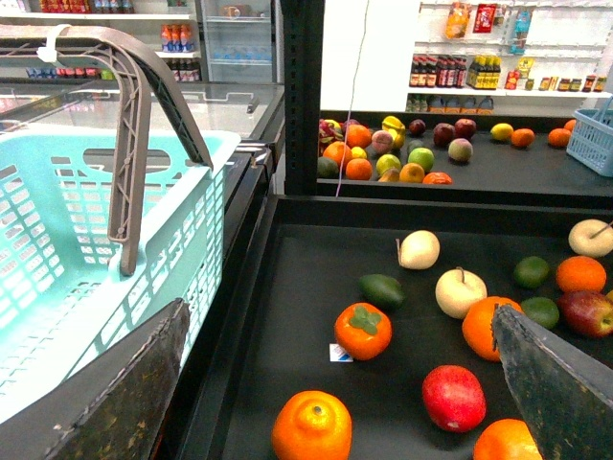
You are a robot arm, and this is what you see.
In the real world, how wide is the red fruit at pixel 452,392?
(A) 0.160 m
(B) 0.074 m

(B) 0.074 m

